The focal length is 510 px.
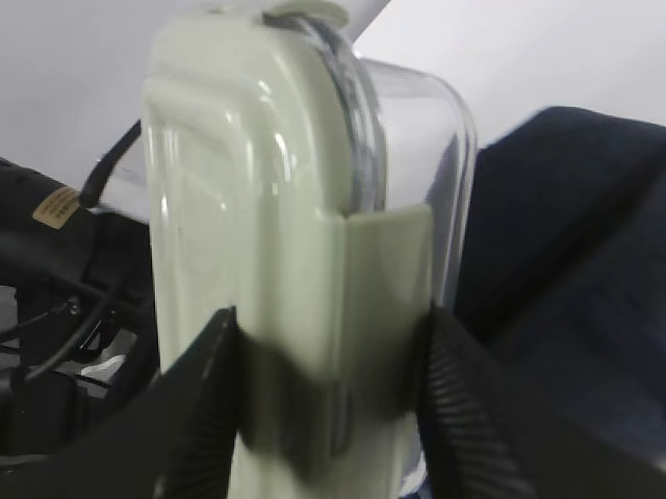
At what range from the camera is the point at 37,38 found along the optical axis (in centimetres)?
54.2

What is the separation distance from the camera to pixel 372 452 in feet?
0.34

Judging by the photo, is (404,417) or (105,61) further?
(105,61)

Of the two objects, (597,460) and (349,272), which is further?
(349,272)

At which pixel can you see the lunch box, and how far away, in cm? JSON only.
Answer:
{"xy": [270, 238], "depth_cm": 9.2}

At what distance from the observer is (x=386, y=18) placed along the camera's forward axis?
0.67 meters

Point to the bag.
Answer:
(572, 260)

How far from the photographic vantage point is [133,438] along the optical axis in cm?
6.9

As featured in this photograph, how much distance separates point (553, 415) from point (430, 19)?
2.002 ft

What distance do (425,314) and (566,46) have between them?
0.45m

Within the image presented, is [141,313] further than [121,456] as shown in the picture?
Yes

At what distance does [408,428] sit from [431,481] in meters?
0.01

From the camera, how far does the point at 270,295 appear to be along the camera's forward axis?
0.10m

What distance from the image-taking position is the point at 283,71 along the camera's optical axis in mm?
86

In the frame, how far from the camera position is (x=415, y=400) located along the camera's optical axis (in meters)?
0.11

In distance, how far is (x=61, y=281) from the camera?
0.25 m

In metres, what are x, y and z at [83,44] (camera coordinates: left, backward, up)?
(0.273, -0.559, 0.203)

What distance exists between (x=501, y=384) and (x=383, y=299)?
23mm

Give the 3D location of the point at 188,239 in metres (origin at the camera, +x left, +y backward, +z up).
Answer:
(0.036, -0.127, -0.002)
